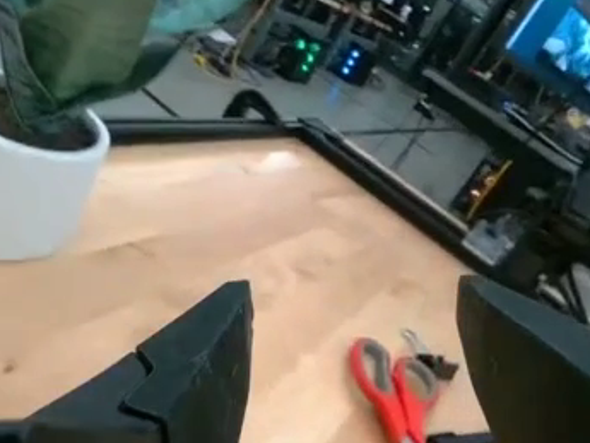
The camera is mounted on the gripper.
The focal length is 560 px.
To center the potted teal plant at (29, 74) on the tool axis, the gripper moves 145 mm left and 20 mm up.
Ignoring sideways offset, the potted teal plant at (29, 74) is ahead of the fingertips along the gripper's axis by 182 mm.
